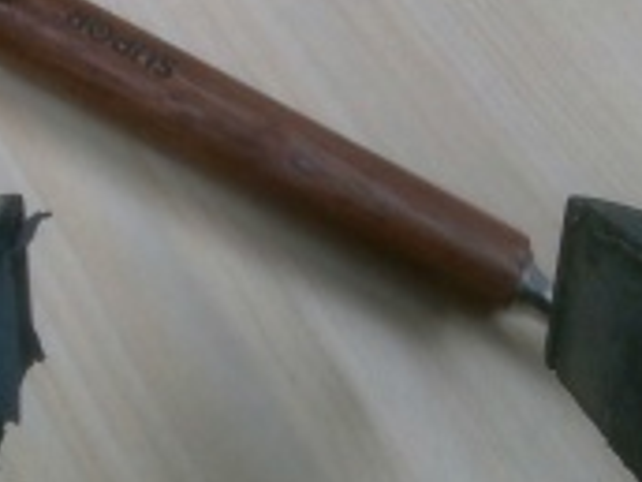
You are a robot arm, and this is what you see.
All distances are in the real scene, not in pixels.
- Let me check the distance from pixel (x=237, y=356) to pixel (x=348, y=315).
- 22 mm
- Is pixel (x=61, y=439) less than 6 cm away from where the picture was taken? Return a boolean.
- false
